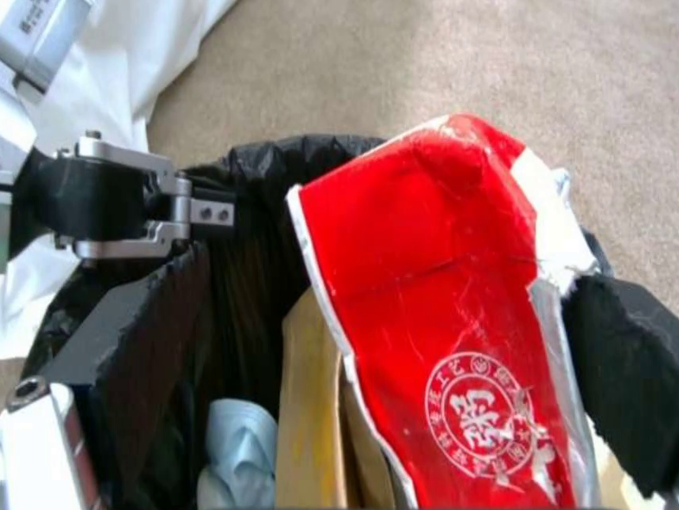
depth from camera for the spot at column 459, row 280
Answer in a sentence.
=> Its depth is about 11.2cm.
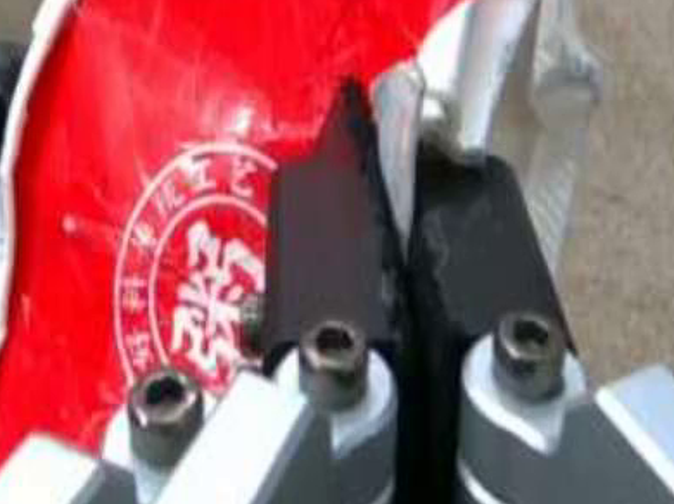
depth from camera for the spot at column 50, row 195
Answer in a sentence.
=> Its depth is about 13.7cm.
